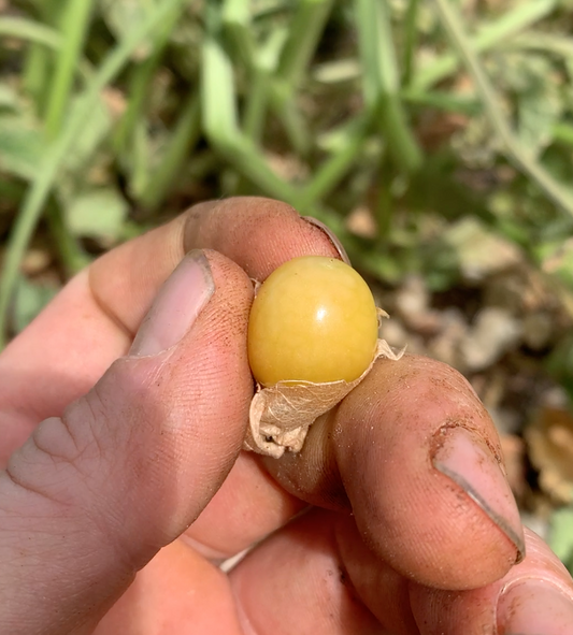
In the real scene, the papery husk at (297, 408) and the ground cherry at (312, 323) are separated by 0.5 inches, point to point.
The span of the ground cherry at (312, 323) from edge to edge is 0.6 inches.
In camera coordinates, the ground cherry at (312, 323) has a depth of 4.4 inches.
